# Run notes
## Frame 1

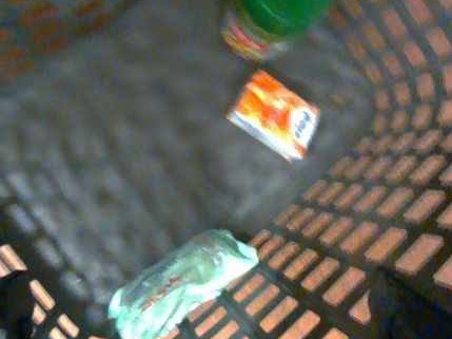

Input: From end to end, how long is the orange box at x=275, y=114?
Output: Around 78 mm, longest side.
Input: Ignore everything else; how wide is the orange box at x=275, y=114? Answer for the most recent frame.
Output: 55 mm wide.
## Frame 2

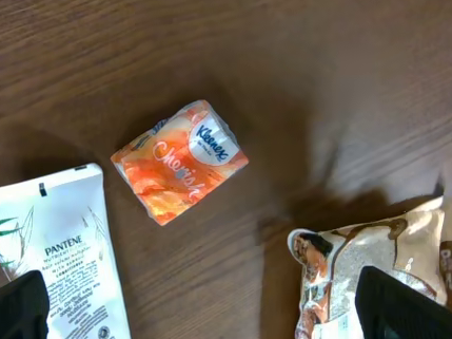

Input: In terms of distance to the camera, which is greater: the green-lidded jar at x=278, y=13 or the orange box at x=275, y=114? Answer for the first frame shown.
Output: It would be the orange box.
